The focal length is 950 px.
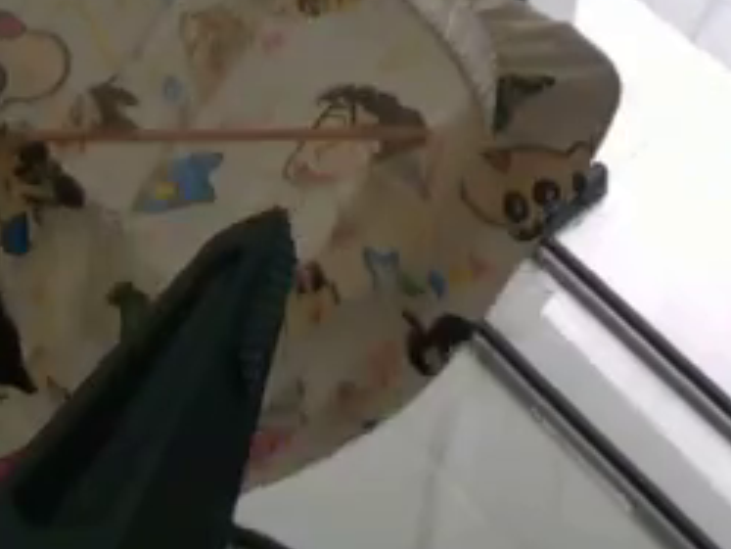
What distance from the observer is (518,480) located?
3.543ft

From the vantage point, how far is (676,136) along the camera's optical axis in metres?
1.273

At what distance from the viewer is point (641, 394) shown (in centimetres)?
110.5

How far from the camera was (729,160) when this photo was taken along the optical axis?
1244 mm

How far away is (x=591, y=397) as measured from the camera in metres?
1.112

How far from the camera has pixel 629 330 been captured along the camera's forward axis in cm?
114.3

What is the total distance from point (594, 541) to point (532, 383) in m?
0.199

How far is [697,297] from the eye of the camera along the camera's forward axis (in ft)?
3.793

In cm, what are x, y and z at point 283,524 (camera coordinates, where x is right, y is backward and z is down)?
(-8.6, -109.2, 27.7)

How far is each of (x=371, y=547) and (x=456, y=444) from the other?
148mm

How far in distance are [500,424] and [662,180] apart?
0.408 metres

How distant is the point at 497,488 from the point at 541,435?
0.081m

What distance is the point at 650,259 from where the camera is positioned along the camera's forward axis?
1.190 m

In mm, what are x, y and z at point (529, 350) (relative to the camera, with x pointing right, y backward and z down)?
(203, -1153, 94)

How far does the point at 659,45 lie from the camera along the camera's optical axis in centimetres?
135.3

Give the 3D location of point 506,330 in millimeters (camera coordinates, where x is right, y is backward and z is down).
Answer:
(176, -1163, 69)
